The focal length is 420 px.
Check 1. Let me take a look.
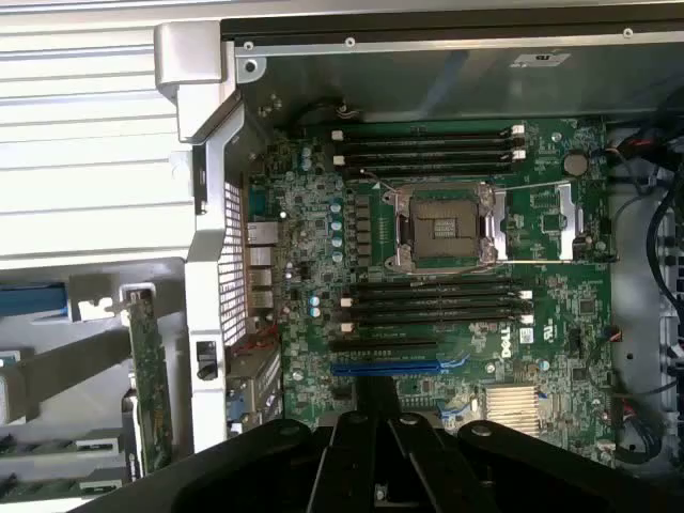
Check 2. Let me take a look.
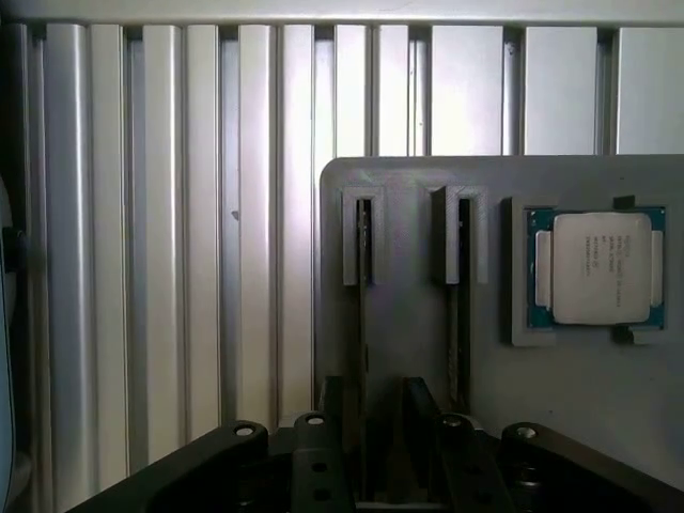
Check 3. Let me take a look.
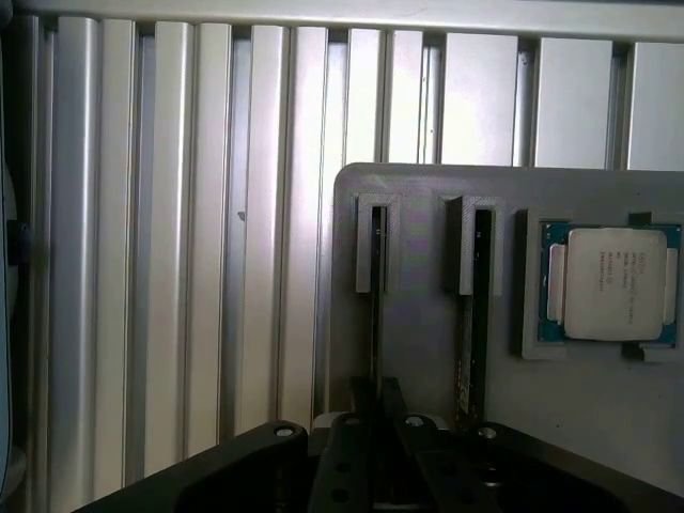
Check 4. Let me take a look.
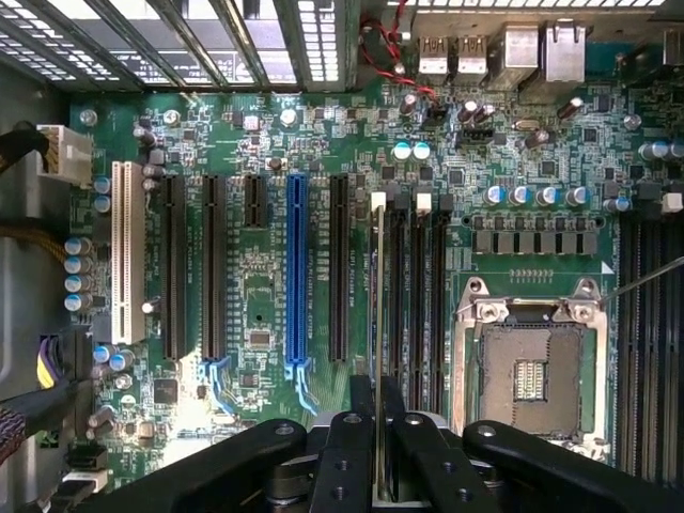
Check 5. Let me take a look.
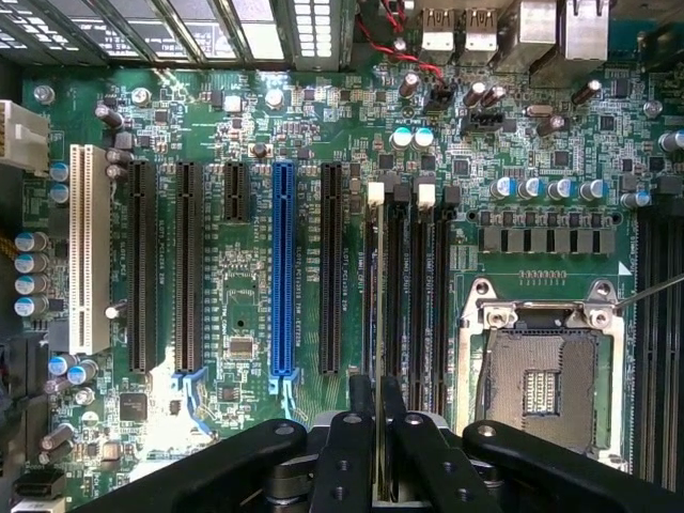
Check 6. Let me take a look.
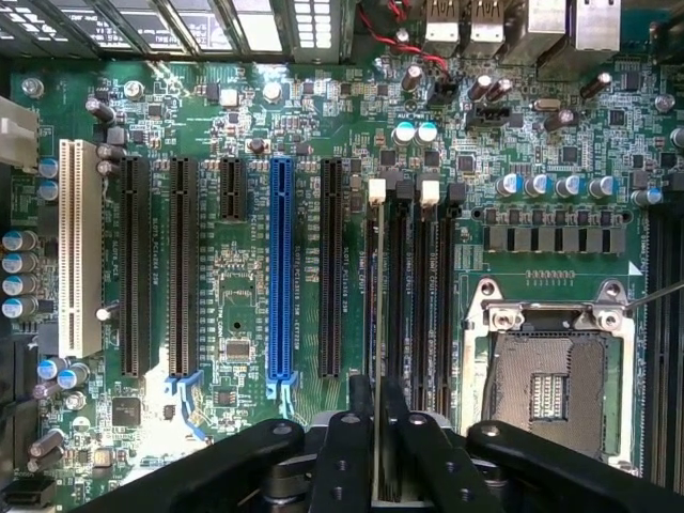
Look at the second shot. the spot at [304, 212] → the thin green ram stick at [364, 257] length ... 0.042 meters
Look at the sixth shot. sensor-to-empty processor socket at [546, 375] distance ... 0.181 meters
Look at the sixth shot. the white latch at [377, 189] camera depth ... 0.163 meters
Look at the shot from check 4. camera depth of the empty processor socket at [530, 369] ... 0.208 meters
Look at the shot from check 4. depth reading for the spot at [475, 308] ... 0.206 meters
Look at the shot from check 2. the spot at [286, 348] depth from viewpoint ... 0.183 meters
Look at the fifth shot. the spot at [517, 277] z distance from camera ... 0.188 meters
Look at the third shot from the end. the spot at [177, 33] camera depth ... 0.154 meters
